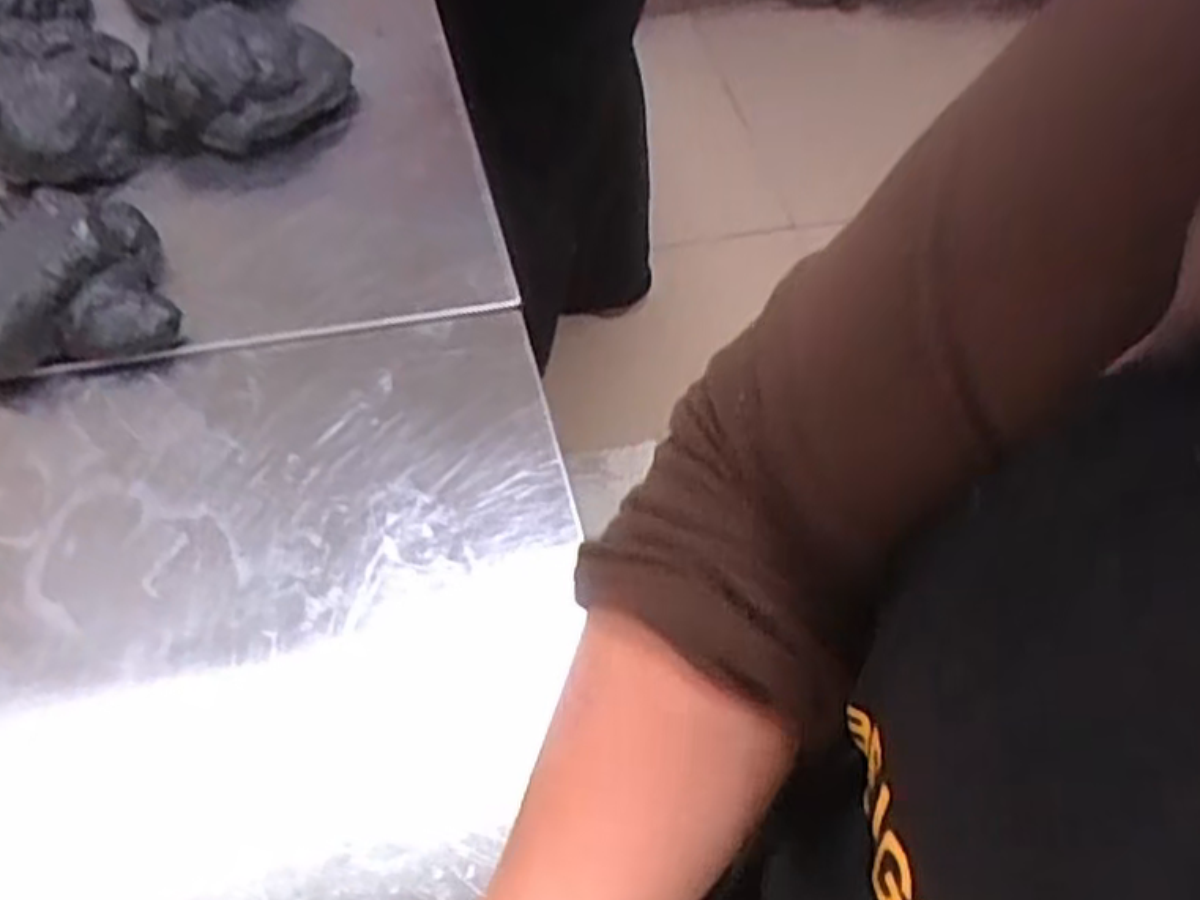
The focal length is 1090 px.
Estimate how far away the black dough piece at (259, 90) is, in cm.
56.1
